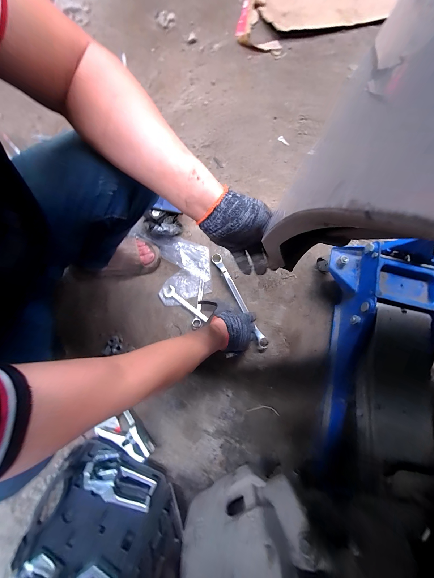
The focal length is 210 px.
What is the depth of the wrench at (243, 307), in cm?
64.1
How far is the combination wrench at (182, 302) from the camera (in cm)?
65.6
